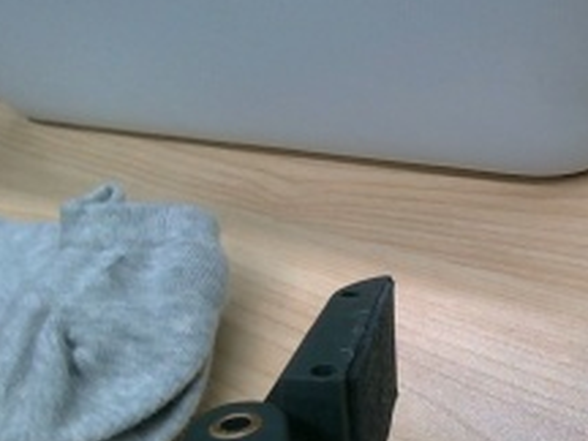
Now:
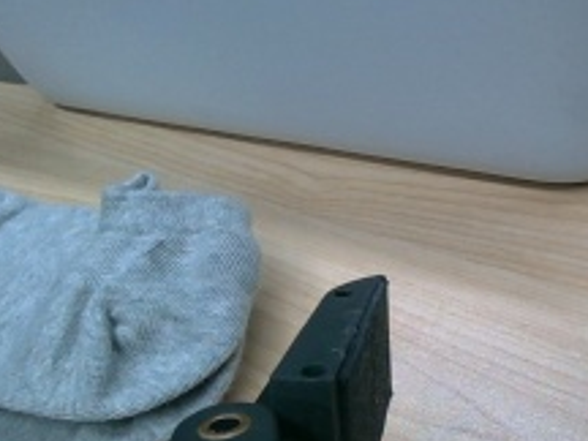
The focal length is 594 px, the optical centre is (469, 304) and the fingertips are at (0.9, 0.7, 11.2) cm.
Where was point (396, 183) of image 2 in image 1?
[375, 184]
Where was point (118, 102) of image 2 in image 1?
[91, 113]
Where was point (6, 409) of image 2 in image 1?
out of view
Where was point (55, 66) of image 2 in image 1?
[26, 78]
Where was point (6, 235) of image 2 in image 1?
out of view
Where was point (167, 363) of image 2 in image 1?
[128, 386]
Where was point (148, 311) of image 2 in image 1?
[107, 331]
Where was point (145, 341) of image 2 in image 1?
[105, 364]
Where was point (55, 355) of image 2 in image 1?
[8, 382]
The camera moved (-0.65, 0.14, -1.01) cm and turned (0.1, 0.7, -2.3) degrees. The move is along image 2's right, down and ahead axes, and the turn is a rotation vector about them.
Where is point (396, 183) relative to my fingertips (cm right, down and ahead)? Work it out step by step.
Same point in image 1: (375, 184)
Lens distortion: small
Corrected for the turn = (375, 184) rotated by (-0.1, -0.7, 2.3) degrees = (372, 181)
Parallax in x = 372 - 396 = -24 px
Pixels from centre = 372 - 469 = -97 px
Depth = (focal length * move right - pixels from centre * move ahead) / parallax = (594 * (-0.65) - (-97) * (-1.01)) / (-24) = (-386.1 - 97.97) / (-24) = -484.07 / (-24) = 20.2 cm
Right of the camera = (x - centre x) * depth / focal length = (396 - 469) * 20.2 / 594 = -2.5 cm
Down from the camera = (y - centre y) * depth / focal length = (183 - 304) * 20.2 / 594 = -4.1 cm
Offset = (right, down, depth) - fingertips = (-2.5, -4.1, 20.2) - (0.9, 0.7, 11.2) = (-3.4, -4.8, 9.0) cm
Between the fingers? no
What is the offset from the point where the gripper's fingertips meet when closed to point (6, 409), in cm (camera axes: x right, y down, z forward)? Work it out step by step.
Same point in image 1: out of view, so can't triangulate
Estimated depth: about 14.6 cm
Right of the camera = (x - centre x) * depth / focal length = (6 - 469) * 14.6 / 594 = -11.4 cm
Down from the camera = (y - centre y) * depth / focal length = (409 - 304) * 14.6 / 594 = 2.6 cm
Offset = (right, down, depth) - fingertips = (-11.4, 2.6, 14.6) - (0.9, 0.7, 11.2) = (-12.3, 1.9, 3.4) cm
Between the fingers? no
